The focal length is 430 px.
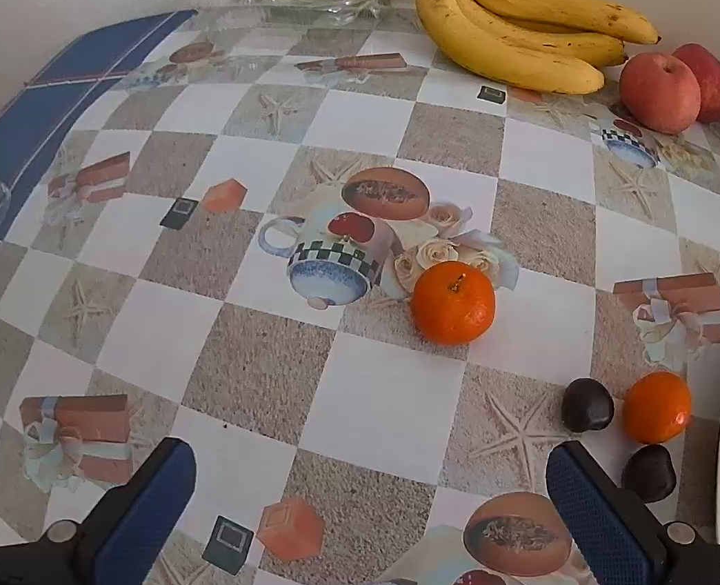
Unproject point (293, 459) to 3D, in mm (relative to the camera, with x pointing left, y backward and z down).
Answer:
(31, -184, 77)

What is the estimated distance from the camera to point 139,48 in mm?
401

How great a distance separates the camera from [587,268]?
22.0cm

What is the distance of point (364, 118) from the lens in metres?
0.285

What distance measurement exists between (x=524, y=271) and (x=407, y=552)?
156 mm

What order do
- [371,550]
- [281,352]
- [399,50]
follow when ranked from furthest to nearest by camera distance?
[399,50] → [281,352] → [371,550]

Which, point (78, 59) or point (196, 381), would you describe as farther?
point (78, 59)

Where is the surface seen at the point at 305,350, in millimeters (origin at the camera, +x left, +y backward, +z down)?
(27, -210, 29)

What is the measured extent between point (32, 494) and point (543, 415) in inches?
11.53

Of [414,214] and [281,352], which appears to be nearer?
[281,352]

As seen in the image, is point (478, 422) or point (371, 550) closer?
point (371, 550)

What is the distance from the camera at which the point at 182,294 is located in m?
0.231

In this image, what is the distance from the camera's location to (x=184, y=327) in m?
0.220

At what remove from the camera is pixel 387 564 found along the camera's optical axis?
0.158 metres

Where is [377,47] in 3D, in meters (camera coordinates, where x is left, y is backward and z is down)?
(-0.015, -0.340, -0.224)

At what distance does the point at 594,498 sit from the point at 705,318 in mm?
205

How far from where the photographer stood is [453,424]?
0.187 meters

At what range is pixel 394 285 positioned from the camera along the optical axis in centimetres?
22.3

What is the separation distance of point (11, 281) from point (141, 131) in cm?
16.2

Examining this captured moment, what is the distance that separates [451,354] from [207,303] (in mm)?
134

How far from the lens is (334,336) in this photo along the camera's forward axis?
0.695 feet

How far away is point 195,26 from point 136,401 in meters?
0.432

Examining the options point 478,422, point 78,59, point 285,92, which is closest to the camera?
point 478,422
